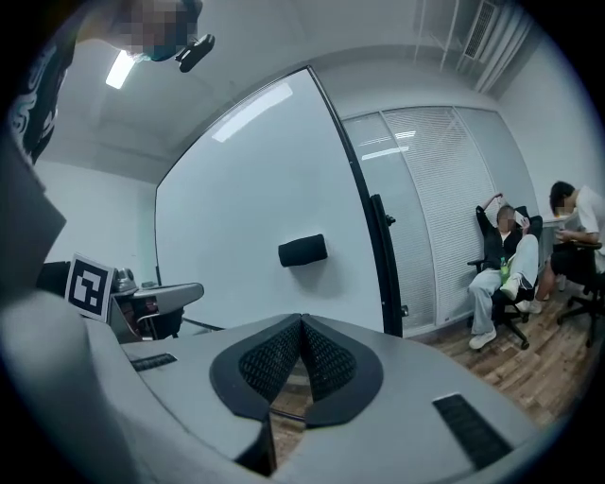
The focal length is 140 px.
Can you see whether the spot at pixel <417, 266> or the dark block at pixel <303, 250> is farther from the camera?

The spot at pixel <417, 266> is the farther one.

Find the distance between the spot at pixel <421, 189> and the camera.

104.8 cm, roughly.

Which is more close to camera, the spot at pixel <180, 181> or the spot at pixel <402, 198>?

Going with the spot at pixel <180, 181>.

